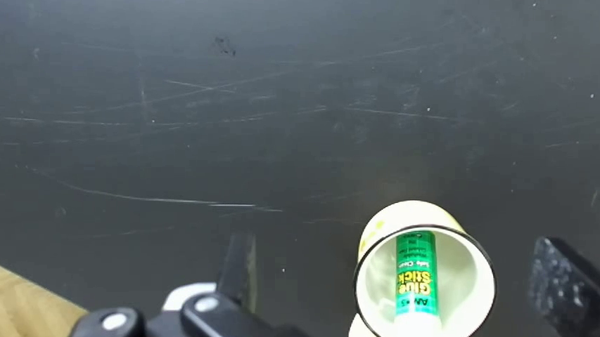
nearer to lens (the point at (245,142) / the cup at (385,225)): the cup at (385,225)
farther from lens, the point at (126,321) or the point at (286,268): the point at (286,268)
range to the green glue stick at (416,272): 0.358 m
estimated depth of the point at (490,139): 0.407 m
